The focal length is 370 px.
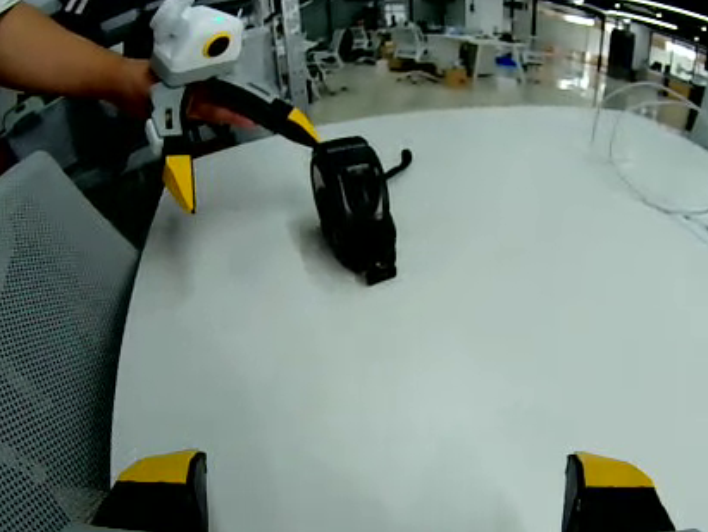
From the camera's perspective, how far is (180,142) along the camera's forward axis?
0.265m

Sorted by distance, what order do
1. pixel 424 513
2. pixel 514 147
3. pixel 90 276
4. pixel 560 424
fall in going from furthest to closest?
pixel 514 147 → pixel 90 276 → pixel 560 424 → pixel 424 513

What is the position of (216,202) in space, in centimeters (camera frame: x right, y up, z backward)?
(-16.1, 7.4, -39.9)

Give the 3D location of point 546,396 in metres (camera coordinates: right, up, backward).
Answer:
(0.105, -0.073, -0.172)

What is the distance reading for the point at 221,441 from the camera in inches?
6.74

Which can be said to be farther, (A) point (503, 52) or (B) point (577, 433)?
(A) point (503, 52)

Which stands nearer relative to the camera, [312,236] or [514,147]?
[312,236]

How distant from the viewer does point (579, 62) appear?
3.939 meters

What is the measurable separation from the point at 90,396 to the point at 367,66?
5.190 metres

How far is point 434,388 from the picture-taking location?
18.8cm

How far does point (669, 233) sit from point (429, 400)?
1.078 feet

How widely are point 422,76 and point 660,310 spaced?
446.5 centimetres

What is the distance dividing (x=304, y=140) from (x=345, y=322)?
0.662 feet

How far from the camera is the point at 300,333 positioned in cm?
23.0

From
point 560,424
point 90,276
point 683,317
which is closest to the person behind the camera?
point 560,424

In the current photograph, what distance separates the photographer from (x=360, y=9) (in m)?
4.495

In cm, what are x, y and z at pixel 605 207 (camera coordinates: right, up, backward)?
(26.8, 6.6, -32.2)

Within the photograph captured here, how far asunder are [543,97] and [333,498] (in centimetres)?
429.9

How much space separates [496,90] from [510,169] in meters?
3.872

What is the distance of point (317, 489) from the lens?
14.9cm

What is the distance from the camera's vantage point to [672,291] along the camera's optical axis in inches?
8.55

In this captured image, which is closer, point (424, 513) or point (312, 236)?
point (424, 513)

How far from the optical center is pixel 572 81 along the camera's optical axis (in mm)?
3695
